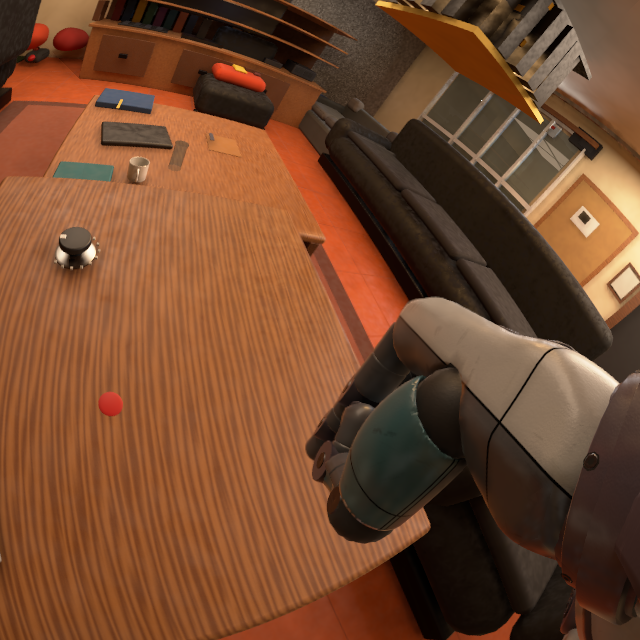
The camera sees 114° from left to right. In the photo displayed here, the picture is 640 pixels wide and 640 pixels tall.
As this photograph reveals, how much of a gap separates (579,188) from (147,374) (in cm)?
468.9

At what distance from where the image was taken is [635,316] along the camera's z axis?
248.3 centimetres

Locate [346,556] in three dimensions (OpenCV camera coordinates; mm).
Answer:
(44, 395, 437)

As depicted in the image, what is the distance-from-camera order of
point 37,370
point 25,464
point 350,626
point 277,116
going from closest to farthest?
point 25,464 → point 37,370 → point 350,626 → point 277,116

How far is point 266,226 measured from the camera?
34.97 inches

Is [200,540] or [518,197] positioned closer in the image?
[200,540]

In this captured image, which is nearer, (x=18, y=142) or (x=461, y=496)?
(x=461, y=496)

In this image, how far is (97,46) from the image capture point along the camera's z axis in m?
2.234

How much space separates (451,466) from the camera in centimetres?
8.6

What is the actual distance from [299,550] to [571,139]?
195.16 inches

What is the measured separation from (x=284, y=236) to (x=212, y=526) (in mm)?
751

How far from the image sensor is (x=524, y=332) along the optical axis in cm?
218.9

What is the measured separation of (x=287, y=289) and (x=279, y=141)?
12.162ft

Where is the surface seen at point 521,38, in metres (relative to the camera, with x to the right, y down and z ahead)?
(1.199, -1.675, 1.117)

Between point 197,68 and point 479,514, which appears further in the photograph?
point 197,68

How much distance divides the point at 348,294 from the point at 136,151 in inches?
66.66

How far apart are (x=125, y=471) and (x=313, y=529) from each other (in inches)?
11.95

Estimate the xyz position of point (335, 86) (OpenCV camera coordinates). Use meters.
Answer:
(0.295, -4.442, 5.015)

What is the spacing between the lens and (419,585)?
103.3 centimetres

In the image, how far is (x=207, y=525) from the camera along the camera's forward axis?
1.228ft

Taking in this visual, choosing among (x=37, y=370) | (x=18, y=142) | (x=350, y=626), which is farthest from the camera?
(x=18, y=142)

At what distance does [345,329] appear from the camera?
79.65 inches

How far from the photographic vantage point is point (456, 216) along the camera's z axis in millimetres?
3118
